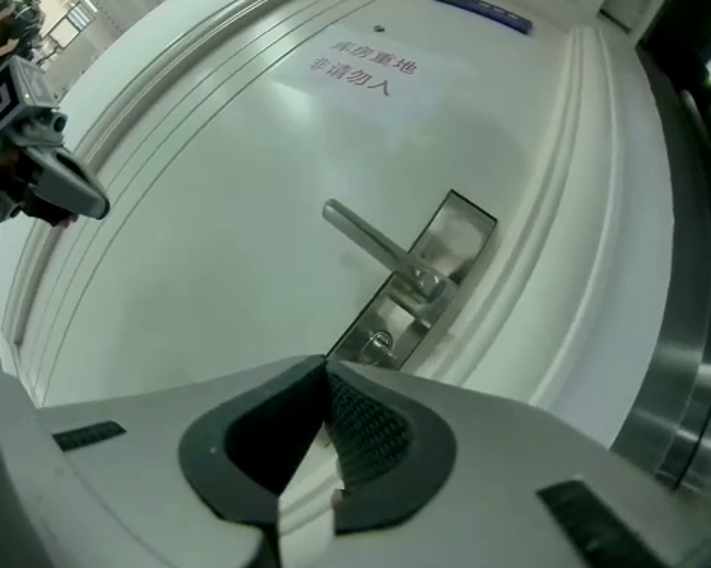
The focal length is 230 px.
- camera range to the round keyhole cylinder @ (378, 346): 25.1cm.
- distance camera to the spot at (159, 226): 29.4cm.
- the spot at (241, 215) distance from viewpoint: 28.7cm.
